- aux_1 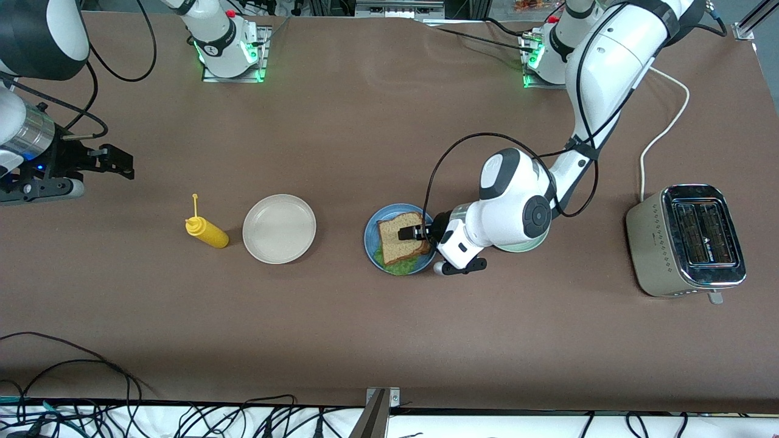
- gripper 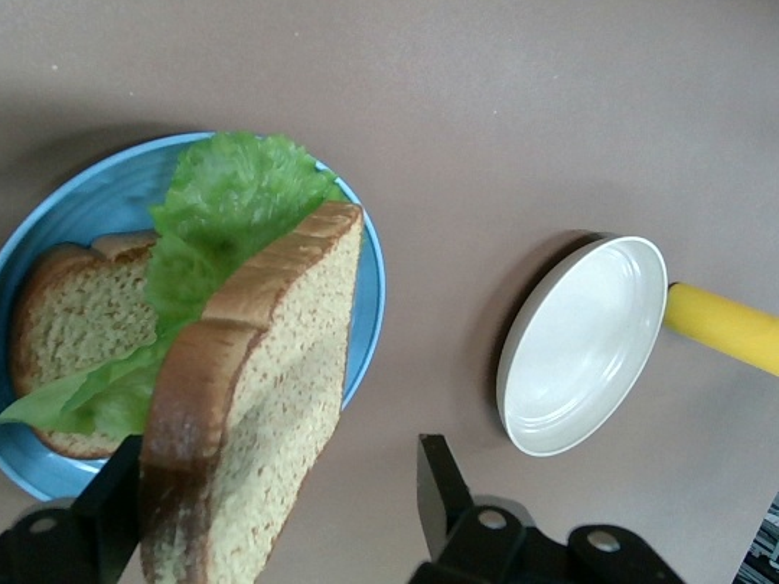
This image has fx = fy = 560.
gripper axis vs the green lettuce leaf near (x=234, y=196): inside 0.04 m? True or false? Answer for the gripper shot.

false

